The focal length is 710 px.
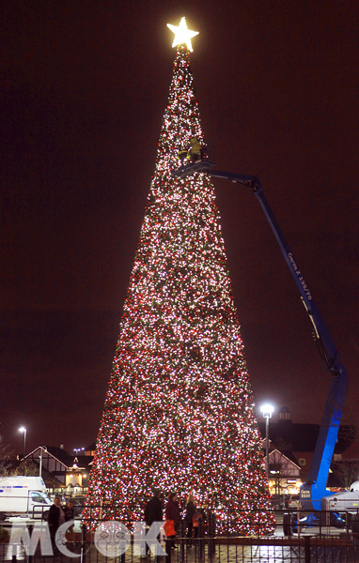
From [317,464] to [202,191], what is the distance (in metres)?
9.63

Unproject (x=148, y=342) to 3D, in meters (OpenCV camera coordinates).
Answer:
(-0.87, 1.74, 20.30)

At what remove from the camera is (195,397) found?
1978 centimetres

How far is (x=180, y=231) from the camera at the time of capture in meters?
21.0

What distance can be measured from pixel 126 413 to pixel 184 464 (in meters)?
2.18

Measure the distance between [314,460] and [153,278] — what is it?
8393 mm

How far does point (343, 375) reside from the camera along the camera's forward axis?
2377 centimetres

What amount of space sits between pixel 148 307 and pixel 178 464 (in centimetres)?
455

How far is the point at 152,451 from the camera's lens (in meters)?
19.3

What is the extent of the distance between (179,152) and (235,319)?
5449 millimetres

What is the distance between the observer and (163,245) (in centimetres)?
2103

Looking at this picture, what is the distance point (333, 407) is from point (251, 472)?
16.8 ft

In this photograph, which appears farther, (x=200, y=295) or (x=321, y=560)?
(x=200, y=295)

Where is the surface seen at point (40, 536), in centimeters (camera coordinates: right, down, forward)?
(-360, 662, 1839)

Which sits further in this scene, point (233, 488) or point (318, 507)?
point (318, 507)

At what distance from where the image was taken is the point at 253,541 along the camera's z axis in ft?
62.6

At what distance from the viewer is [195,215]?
21.2m

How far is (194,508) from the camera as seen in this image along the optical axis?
18078 mm

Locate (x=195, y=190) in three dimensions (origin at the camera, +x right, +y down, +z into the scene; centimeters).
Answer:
(50, -279, 2155)

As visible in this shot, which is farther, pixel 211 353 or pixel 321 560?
pixel 211 353

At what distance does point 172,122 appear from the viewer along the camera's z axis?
22.3m
